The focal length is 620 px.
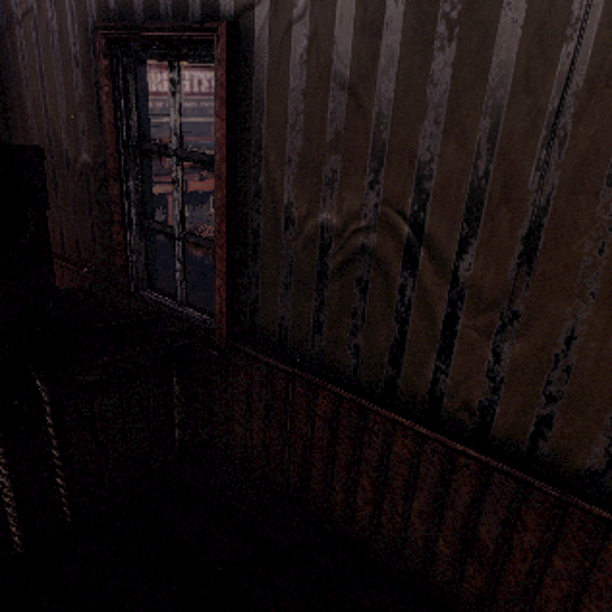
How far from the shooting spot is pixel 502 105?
2204 mm

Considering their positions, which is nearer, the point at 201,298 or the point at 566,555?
the point at 566,555

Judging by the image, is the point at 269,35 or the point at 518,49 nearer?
the point at 518,49

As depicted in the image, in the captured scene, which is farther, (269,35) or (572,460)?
(269,35)

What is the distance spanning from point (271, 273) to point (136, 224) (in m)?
1.17

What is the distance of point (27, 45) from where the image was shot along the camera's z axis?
419 cm

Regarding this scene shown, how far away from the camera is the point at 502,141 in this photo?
2.22 meters

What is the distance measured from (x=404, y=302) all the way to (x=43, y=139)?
299cm

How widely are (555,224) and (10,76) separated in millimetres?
3861

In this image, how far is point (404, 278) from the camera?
259cm

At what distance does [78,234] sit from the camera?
433cm

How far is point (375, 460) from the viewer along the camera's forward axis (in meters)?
2.83

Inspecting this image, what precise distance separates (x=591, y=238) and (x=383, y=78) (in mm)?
965

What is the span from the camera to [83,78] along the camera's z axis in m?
3.84

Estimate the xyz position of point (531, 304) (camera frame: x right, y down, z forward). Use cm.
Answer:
(78, 2, 225)

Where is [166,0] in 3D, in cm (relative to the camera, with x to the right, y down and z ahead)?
(-67, -140, 321)

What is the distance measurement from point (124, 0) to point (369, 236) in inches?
74.2

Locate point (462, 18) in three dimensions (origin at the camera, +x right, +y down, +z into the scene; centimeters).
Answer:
(50, -90, 225)

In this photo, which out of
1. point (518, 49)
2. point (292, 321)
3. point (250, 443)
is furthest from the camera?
point (250, 443)

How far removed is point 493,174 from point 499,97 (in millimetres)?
235

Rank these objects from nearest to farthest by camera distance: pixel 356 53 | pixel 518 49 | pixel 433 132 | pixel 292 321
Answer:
pixel 518 49 < pixel 433 132 < pixel 356 53 < pixel 292 321

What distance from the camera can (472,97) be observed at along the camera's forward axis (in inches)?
89.4

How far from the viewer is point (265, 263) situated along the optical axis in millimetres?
3119
